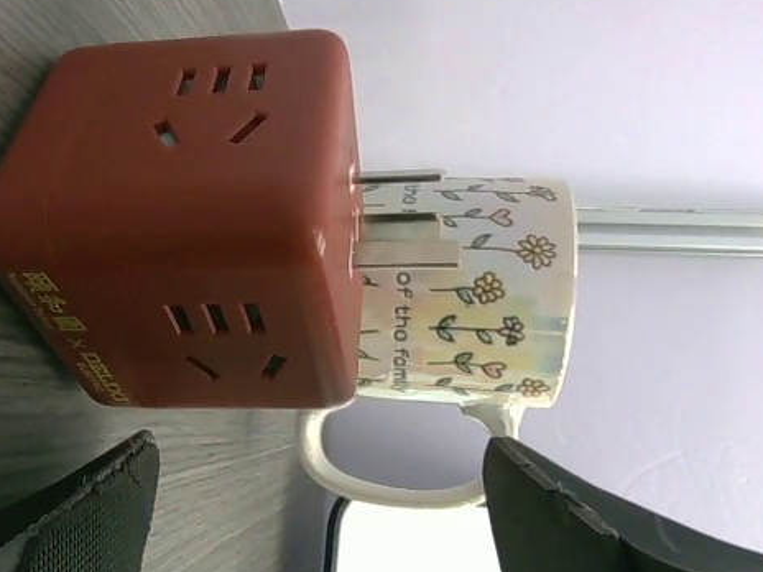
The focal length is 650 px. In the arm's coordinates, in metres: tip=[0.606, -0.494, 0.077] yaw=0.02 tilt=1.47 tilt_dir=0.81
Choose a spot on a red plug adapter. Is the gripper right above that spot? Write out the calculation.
Red plug adapter: pixel (168, 217)
Going straight down, the gripper lands at: (146, 446)
Gap right in the image ≈ -0.050 m (measured parallel to the ground, though from here the point appears right of the landing spot)
Gap up in the image ≈ 0.047 m
Image right, in the arm's axes = (cos(yaw), sin(yaw)) = (cos(0.02), sin(0.02)) = (1.000, 0.020)
Image up, in the arm's axes = (-sin(yaw), cos(yaw)) = (-0.020, 1.000)
Move = gap right * image right + gap up * image up = -0.050 * (1.000, 0.020) + 0.047 * (-0.020, 1.000) = (-0.051, 0.046) m
Target = tip + move = (0.606, -0.494) + (-0.051, 0.046) = (0.555, -0.448) m
Distance to move = sqrt((-0.051)^2 + 0.046^2) = 0.069 m
Lined up (within 0.02 m)? 0.069 >= 0.02, so no
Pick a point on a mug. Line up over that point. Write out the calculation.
Mug: pixel (472, 291)
Going straight down, the gripper lands at: (146, 446)
Gap right in the image ≈ 0.077 m
Gap up in the image ≈ 0.039 m
Image right, in the arm's axes = (cos(yaw), sin(yaw)) = (cos(0.02), sin(0.02)) = (1.000, 0.020)
Image up, in the arm's axes = (-sin(yaw), cos(yaw)) = (-0.020, 1.000)
Move = gap right * image right + gap up * image up = 0.077 * (1.000, 0.020) + 0.039 * (-0.020, 1.000) = (0.076, 0.041) m
Target = tip + move = (0.606, -0.494) + (0.076, 0.041) = (0.682, -0.453) m
Distance to move = sqrt(0.076^2 + 0.041^2) = 0.086 m
Already lined up (within 0.02 m)? 0.086 >= 0.02, so no
